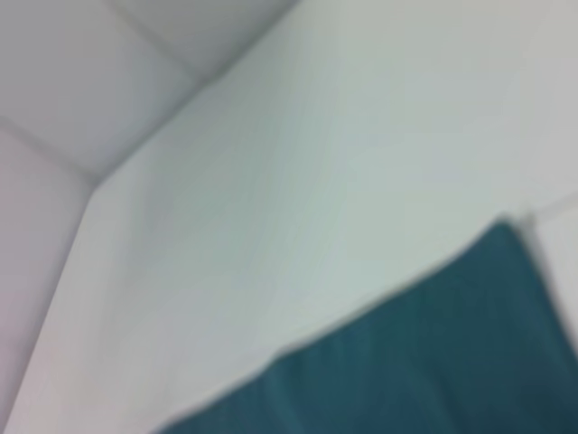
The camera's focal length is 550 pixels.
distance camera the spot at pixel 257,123 Looks like 0.735 meters.
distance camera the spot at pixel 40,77 Looks like 0.963 meters.
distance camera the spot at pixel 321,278 Looks like 0.472 meters.
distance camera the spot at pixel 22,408 Looks like 0.829 meters.
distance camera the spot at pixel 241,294 Looks like 0.551 meters.
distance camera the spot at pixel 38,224 Looks like 1.047 meters.
